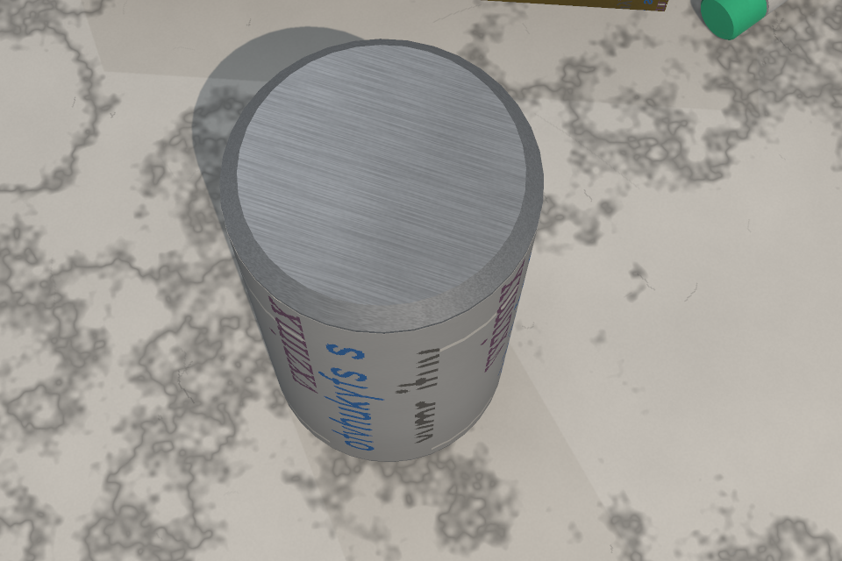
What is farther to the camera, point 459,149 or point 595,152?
point 595,152

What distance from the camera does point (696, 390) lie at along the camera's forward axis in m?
0.357

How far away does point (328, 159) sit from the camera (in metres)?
0.246

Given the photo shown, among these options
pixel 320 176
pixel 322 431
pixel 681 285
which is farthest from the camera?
pixel 681 285

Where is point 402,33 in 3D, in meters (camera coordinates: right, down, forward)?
(-0.006, -0.080, 0.399)

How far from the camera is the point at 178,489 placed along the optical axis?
13.57 inches

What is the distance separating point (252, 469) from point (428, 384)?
0.298 ft

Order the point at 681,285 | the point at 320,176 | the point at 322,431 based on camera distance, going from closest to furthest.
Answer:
1. the point at 320,176
2. the point at 322,431
3. the point at 681,285

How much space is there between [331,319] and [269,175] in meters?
0.032

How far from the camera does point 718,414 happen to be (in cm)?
35.4

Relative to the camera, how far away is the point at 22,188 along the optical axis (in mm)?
377

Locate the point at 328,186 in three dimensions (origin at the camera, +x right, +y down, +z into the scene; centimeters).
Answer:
(-1.8, -1.9, 24.4)

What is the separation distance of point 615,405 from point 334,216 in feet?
0.470

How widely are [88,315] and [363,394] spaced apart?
120 millimetres

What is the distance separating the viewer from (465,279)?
23.8 cm

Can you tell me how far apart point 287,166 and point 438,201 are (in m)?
0.031

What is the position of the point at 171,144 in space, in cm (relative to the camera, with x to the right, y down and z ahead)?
(-7.8, -4.3, 38.4)

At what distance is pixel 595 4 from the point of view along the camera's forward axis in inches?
15.79

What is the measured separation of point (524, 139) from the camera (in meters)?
0.250

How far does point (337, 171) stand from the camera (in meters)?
0.246

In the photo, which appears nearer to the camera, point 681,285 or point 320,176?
point 320,176

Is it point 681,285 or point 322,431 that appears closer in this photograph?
point 322,431
